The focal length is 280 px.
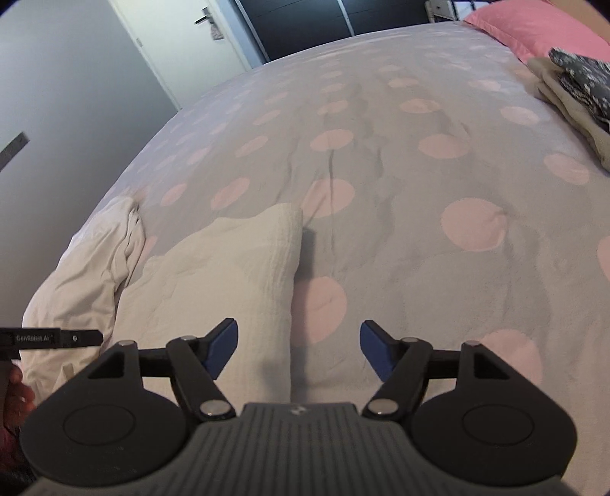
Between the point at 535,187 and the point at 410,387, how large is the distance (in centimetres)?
31.1

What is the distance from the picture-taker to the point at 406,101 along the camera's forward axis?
17.54 inches

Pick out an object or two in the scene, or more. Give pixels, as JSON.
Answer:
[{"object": "pink pillow", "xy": [534, 27]}]

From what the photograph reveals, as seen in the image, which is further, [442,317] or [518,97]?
[518,97]

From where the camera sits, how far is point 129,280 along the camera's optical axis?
38.9cm

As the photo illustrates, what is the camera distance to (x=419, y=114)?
39.6 cm

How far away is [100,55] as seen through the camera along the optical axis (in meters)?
1.44

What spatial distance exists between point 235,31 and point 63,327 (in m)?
2.49

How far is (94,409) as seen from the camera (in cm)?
4.3

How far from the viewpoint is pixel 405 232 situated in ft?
0.87

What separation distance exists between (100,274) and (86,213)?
1528 mm

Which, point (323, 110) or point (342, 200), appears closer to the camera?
point (342, 200)

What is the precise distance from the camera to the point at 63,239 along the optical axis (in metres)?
1.28

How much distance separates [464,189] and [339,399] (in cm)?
24.5

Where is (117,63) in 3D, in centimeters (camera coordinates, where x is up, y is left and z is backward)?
(164.5, 155.8, -162.6)

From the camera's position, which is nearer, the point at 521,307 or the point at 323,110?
the point at 521,307

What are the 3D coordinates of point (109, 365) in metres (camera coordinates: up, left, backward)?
(-0.032, 0.056, -0.066)

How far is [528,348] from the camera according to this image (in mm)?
154
